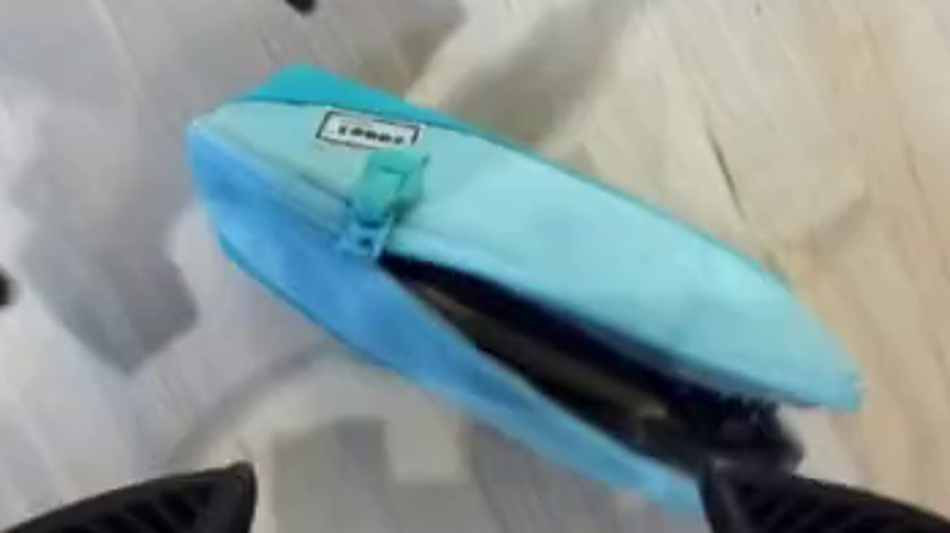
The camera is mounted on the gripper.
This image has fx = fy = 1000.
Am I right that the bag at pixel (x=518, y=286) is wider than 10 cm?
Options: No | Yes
No
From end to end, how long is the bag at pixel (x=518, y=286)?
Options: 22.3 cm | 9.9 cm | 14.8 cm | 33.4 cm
22.3 cm
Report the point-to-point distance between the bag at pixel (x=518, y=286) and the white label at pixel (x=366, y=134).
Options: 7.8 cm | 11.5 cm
7.8 cm
